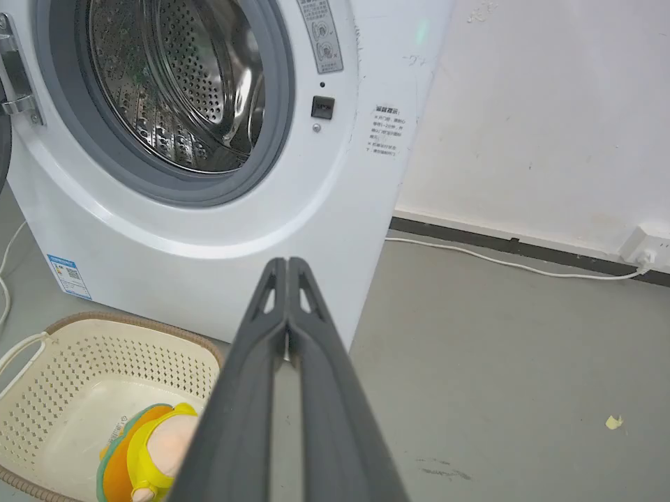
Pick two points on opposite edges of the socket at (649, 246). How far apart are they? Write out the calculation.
Physical span ≈ 11.5 cm
Edge pixels: (632, 233), (667, 260)
Apparent span = √((667 − 632)² + (260 − 233)²) = 44 px
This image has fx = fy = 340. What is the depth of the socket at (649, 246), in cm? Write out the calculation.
Distance from the camera = focal length × physical span ÷ apparent span = 340 × 11.5 ÷ 44 = 88.9 cm
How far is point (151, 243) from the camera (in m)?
0.57
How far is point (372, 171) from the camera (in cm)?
38.9
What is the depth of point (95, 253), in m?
0.63
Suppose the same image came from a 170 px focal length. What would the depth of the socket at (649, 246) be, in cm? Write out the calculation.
Distance from the camera = focal length × physical span ÷ apparent span = 170 × 11.5 ÷ 44 = 44.4 cm
